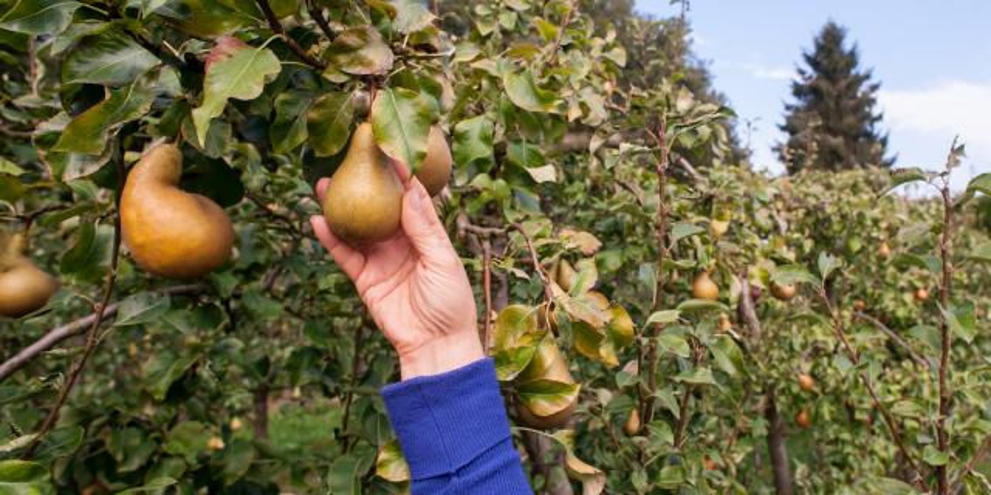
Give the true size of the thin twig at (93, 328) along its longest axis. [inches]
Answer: 10.6 inches.
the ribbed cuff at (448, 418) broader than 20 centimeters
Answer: No.
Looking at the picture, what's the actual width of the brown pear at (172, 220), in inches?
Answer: 2.8 inches.
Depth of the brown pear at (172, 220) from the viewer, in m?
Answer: 0.730 meters.
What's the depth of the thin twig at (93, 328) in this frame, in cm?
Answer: 80.7 centimeters.
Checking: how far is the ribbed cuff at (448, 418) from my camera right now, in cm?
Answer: 74.7 centimeters.
